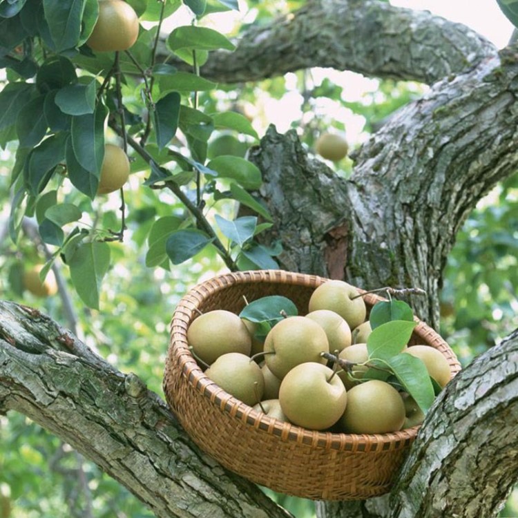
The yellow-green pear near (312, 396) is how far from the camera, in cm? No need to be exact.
143
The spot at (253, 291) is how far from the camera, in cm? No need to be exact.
178
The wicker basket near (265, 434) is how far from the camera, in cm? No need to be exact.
144
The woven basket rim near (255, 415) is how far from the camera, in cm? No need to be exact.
143
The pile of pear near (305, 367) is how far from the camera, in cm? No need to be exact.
146
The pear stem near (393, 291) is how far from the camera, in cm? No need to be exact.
163
